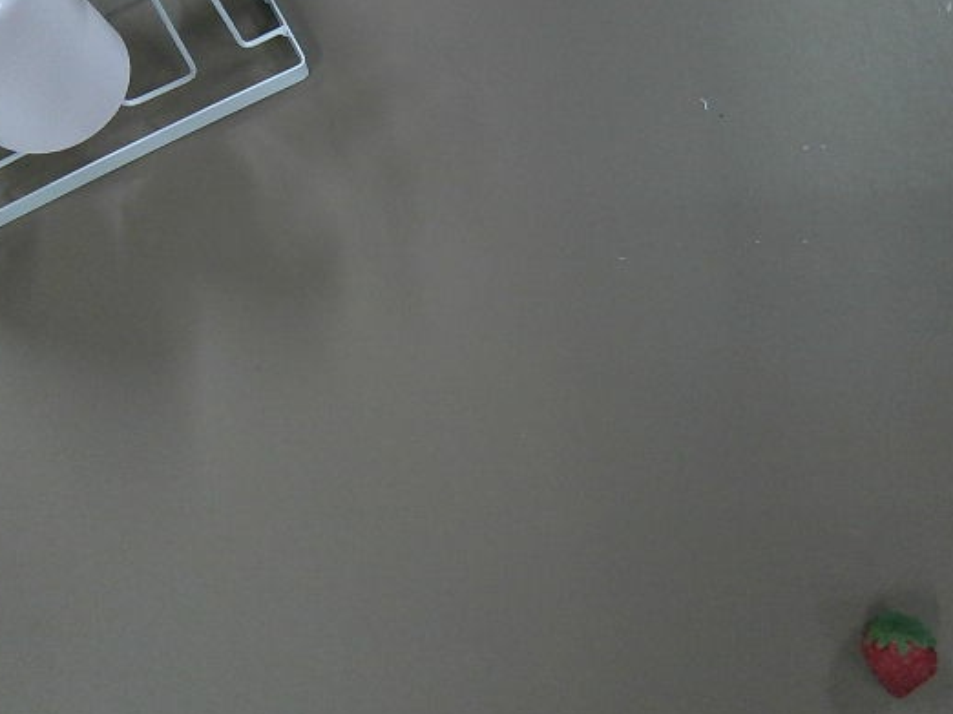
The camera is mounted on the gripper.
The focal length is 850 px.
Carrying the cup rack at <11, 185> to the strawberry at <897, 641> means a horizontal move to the right in the frame.
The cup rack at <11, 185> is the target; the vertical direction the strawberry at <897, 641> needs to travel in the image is up.
